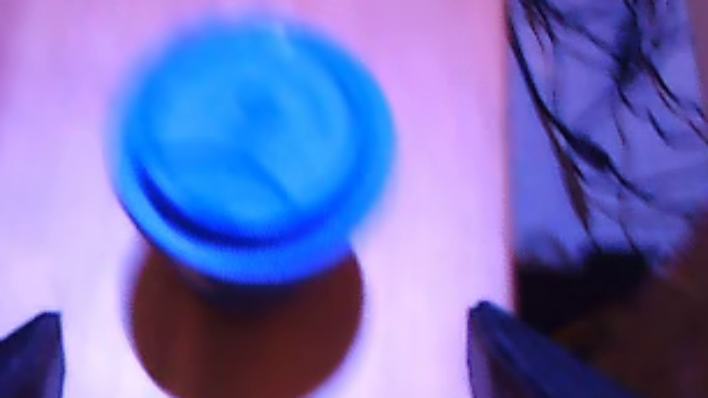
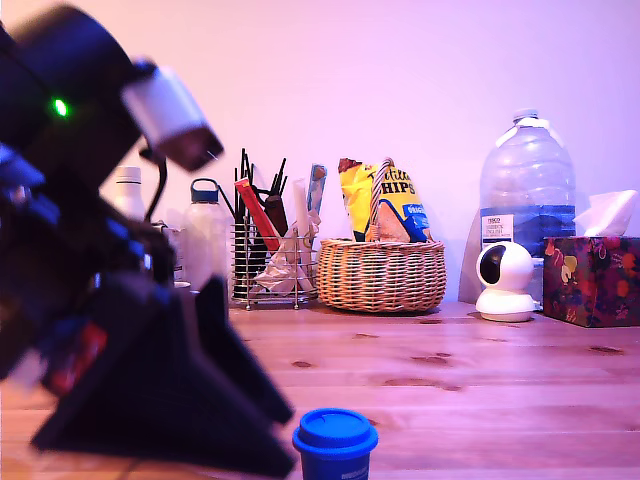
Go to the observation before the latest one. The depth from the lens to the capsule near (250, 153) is 13 centimetres.
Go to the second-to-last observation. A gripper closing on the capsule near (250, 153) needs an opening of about 3 centimetres.
